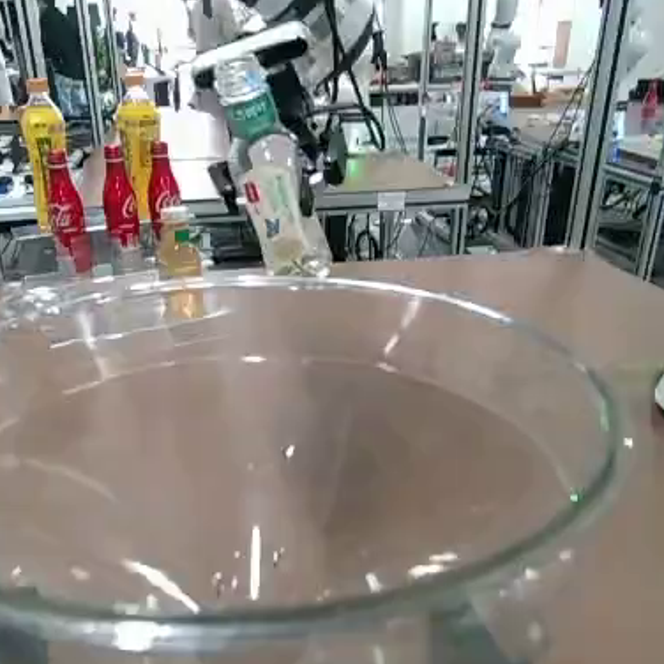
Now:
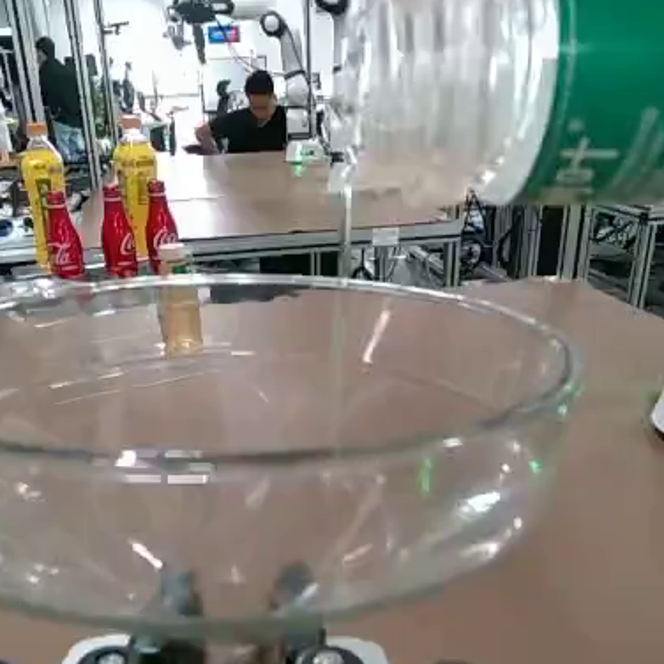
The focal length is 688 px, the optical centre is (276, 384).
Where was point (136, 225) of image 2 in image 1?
[139, 187]
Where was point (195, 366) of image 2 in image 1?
[195, 358]
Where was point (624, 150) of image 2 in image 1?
moved
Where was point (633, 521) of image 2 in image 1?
[631, 500]
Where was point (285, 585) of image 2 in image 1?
moved
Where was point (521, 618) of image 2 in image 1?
hidden
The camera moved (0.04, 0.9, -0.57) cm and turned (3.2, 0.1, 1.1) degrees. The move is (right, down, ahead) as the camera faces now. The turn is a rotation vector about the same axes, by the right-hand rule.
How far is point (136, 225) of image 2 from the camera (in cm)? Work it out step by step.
Match in image 1: (139, 187)
Lens distortion: small
With the camera's turn undone = (139, 187) rotated by (-3.2, -0.1, -1.1) degrees = (136, 231)
Parallax in y = 231 - 225 = 6 px, too small to triangulate
Depth by eye ≈ 111.1 cm
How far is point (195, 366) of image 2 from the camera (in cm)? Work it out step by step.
Match in image 1: (195, 358)
Lens distortion: small
With the camera's turn undone = (195, 358) rotated by (-3.2, -0.1, -1.1) degrees = (194, 398)
Parallax in y = 398 - 366 = 32 px
Pixels from centre = 398 - 384 = 14 px
Depth = (focal length * move down - pixels from centre * move ahead) / parallax = (688 * 0.9 - 14 * (-0.57)) / 32 = (619.2 - (-7.98)) / 32 = 627.18 / 32 = 19.6 cm
